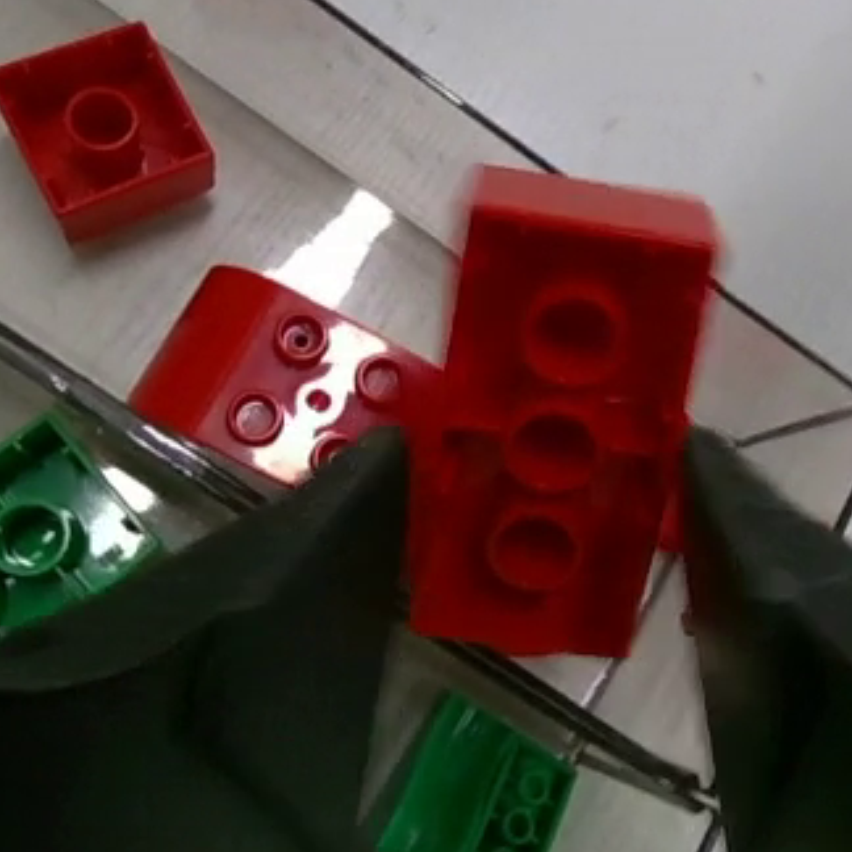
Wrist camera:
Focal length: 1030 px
### Should a stitched panorama frame go on the left or right edge to reveal more space on the green lego located at (27, 532)'s side of the gripper?
Options: left | right
left

### After turning the image a quarter turn clockwise, would the green brick located at (477, 819) sit below or above the green lego located at (27, 532)?
Options: above | below
below

### If this photo were turned upside down, which would then appear lower in it: the green brick located at (477, 819) or the green lego located at (27, 532)?
Options: the green brick | the green lego
the green lego

